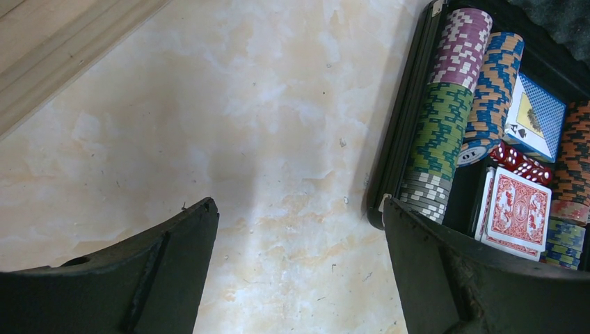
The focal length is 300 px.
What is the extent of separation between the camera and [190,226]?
11.2cm

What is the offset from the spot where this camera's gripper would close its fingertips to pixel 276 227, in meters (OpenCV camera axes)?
(-0.017, 0.025, 0.074)

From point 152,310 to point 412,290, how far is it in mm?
88

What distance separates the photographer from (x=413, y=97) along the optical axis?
0.785 feet

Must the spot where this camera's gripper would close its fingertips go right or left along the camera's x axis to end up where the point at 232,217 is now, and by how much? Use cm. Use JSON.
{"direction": "left", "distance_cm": 4.7}

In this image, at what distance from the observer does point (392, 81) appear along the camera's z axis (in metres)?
0.264

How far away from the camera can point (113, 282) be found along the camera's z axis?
6.6 cm

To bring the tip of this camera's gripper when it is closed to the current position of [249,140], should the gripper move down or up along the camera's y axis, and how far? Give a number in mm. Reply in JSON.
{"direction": "up", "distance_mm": 39}

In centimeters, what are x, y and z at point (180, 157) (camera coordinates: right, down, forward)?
(-7.9, -0.6, 19.8)

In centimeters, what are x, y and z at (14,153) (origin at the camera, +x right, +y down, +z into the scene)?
(-15.9, -0.8, 16.6)

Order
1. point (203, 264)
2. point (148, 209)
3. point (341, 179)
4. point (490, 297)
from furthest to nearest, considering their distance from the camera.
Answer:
1. point (341, 179)
2. point (148, 209)
3. point (203, 264)
4. point (490, 297)

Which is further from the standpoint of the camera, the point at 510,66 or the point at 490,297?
the point at 510,66

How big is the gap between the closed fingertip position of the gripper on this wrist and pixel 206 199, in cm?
4.5

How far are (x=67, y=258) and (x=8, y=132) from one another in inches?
3.04

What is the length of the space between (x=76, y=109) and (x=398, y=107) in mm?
231

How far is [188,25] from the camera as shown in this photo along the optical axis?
7.89 inches

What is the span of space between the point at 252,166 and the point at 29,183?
128 millimetres

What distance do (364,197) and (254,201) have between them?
0.306 ft

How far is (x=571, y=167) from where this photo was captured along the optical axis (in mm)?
301

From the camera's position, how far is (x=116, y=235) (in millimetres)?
184

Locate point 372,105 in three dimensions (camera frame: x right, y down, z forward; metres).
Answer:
(0.062, -0.053, 0.256)

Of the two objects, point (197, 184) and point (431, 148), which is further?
point (431, 148)

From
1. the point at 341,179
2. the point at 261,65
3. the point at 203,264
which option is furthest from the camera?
the point at 341,179

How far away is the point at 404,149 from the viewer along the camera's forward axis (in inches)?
8.97

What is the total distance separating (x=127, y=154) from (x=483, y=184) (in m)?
0.288

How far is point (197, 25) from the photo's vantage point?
20.3cm
